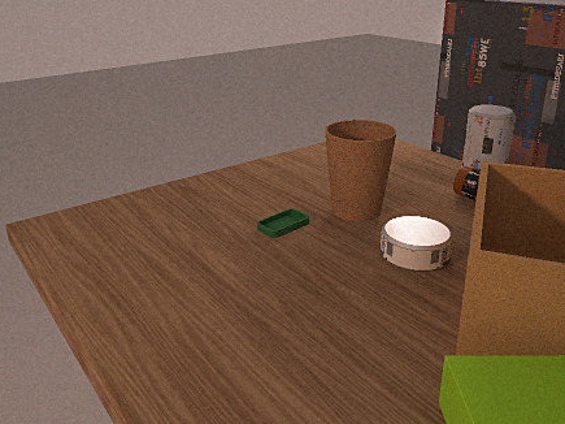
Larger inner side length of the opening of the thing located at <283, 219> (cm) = 6.4cm
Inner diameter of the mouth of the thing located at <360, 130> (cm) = 9.1cm
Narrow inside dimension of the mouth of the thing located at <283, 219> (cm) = 3.4cm
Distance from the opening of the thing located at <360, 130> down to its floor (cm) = 11.4cm
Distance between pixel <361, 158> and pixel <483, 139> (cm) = 23.0cm
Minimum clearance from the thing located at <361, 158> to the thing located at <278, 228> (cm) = 4.4cm
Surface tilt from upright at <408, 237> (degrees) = 89 deg
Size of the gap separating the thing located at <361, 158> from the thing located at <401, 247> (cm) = 5.8cm
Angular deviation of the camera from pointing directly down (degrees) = 64 deg
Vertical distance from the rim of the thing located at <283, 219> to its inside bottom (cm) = 0.8cm
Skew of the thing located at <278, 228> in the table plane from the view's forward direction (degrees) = 48 deg
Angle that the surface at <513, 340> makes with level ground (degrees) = 90 deg
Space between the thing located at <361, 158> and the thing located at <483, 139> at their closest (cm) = 15.2cm
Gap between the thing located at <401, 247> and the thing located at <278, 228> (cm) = 11.1cm
